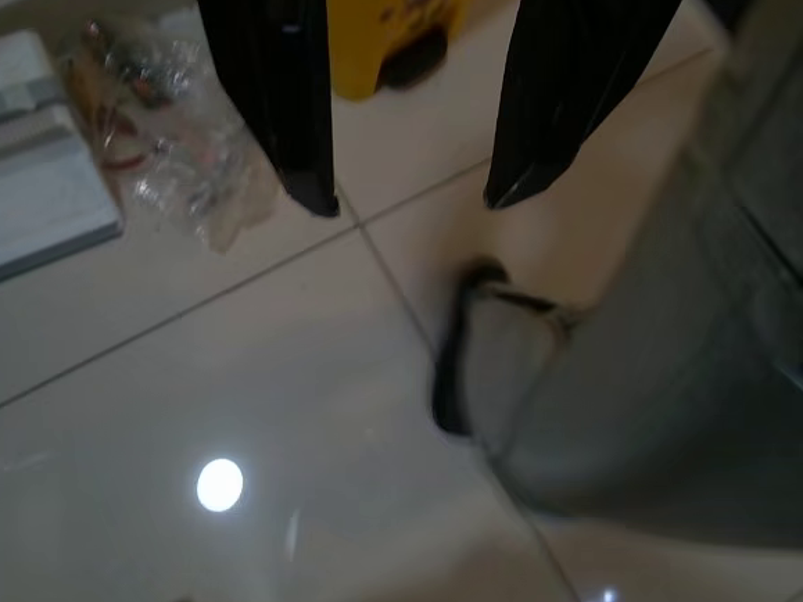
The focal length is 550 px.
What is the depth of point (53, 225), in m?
0.535
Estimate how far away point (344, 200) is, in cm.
62.3
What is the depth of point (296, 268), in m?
0.596
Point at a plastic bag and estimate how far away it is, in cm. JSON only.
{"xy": [172, 138], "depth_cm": 55.6}
